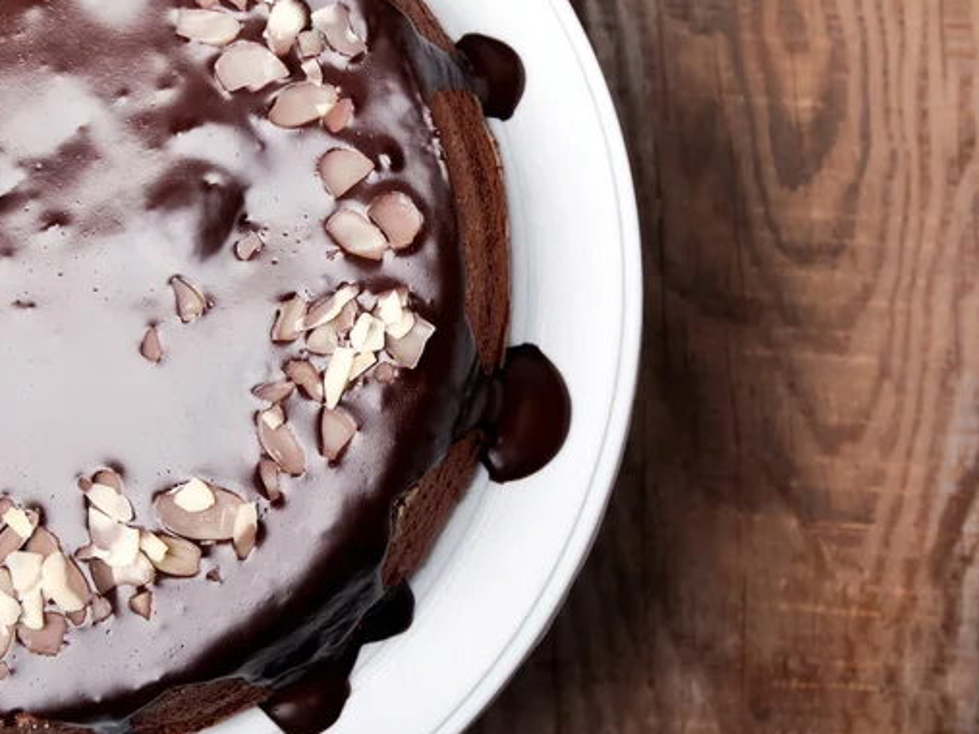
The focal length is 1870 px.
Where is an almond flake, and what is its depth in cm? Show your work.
Location: (199, 520)
Endpoints: (157, 514), (234, 516)
Size in pixels = √((234 - 157)² + (516 - 514)²) = 77 px
Actual size ≈ 1.5 cm
Distance from the camera = focal length × actual size / size in pixels = 1870 × 1.5 / 77 = 36.4 cm
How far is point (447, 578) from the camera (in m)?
0.405
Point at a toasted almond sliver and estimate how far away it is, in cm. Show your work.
Location: (250, 68)
Endpoints: (217, 68), (286, 68)
Size in pixels = 286 - 217 = 69 px
Actual size ≈ 1.4 cm
Distance from the camera = focal length × actual size / size in pixels = 1870 × 1.4 / 69 = 37.9 cm
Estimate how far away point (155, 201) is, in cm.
36.9
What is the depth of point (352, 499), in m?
0.365
